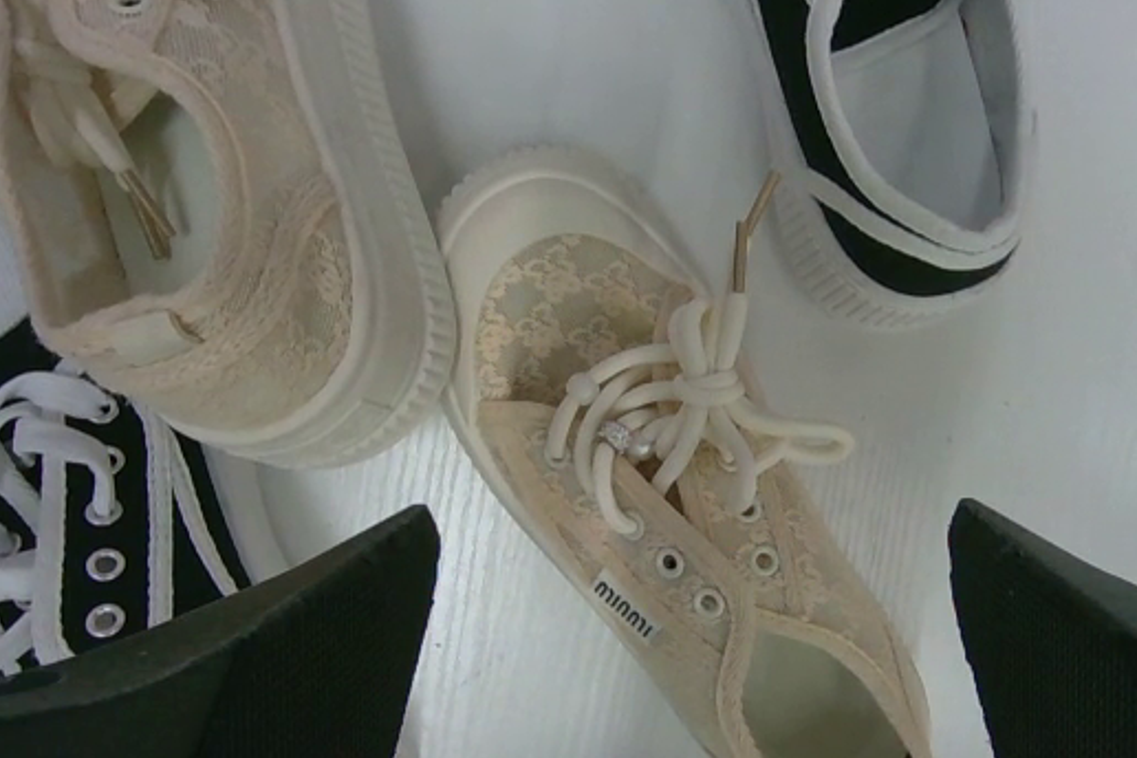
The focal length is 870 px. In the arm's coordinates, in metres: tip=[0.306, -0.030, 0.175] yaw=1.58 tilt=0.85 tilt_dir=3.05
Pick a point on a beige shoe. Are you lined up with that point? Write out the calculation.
Beige shoe: pixel (607, 415)
Spot straight below the gripper: (650, 465)
Gap right in the picture ≈ -0.013 m
Gap up in the picture ≈ 0.014 m
Picture right, in the arm's axes = (cos(yaw), sin(yaw)) = (cos(1.58), sin(1.58)) = (-0.009, 1.000)
Picture up, in the arm's axes = (-sin(yaw), cos(yaw)) = (-1.000, -0.009)
Move = gap right * picture right + gap up * picture up = -0.013 * (-0.009, 1.000) + 0.014 * (-1.000, -0.009) = (-0.014, -0.013) m
New position = tip + move = (0.306, -0.030) + (-0.014, -0.013) = (0.292, -0.043) m
Length of the move = sqrt((-0.014)^2 + (-0.013)^2) = 0.019 m
Lined up (within 0.02 m)? 0.019 < 0.02, so yes
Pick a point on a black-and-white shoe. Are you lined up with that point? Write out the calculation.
Black-and-white shoe: pixel (886, 40)
Spot straight below the gripper: (650, 465)
Gap right in the picture ≈ 0.076 m
Gap up in the picture ≈ 0.132 m
Picture right, in the arm's axes = (cos(yaw), sin(yaw)) = (cos(1.58), sin(1.58)) = (-0.009, 1.000)
Picture up, in the arm's axes = (-sin(yaw), cos(yaw)) = (-1.000, -0.009)
Move = gap right * picture right + gap up * picture up = 0.076 * (-0.009, 1.000) + 0.132 * (-1.000, -0.009) = (-0.133, 0.075) m
New position = tip + move = (0.306, -0.030) + (-0.133, 0.075) = (0.173, 0.045) m
Length of the move = sqrt((-0.133)^2 + 0.075^2) = 0.153 m
Lined up (within 0.02 m)? 0.153 >= 0.02, so no
